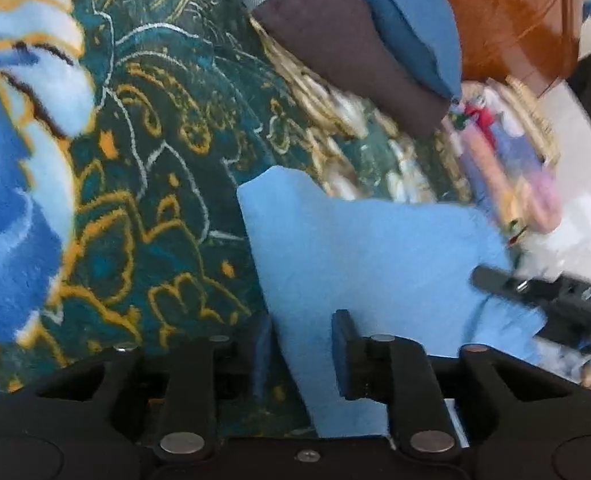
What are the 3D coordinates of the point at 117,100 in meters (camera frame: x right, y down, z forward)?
(-0.074, -0.056, 0.157)

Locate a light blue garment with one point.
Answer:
(360, 245)

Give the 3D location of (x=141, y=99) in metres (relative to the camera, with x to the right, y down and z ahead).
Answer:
(-0.068, -0.061, 0.172)

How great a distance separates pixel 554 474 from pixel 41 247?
0.129 m

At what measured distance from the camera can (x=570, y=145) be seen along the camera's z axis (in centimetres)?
155.8

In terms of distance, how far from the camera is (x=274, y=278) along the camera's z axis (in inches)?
6.39

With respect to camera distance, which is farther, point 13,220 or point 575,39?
point 575,39

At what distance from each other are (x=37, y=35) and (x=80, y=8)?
0.119ft

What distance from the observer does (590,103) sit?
4.916 ft

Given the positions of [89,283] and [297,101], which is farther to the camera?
[297,101]

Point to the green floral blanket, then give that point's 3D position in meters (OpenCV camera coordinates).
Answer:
(167, 108), at (-0.061, -0.061, 0.186)

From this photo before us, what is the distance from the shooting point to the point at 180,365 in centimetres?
8.7

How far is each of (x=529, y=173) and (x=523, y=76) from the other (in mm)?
436

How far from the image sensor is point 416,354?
93 millimetres

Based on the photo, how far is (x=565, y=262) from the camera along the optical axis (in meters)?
1.579

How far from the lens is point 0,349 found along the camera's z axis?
0.084 meters

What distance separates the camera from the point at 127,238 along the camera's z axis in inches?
5.39

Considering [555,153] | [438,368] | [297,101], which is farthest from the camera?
[555,153]

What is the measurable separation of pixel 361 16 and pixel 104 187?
0.325m
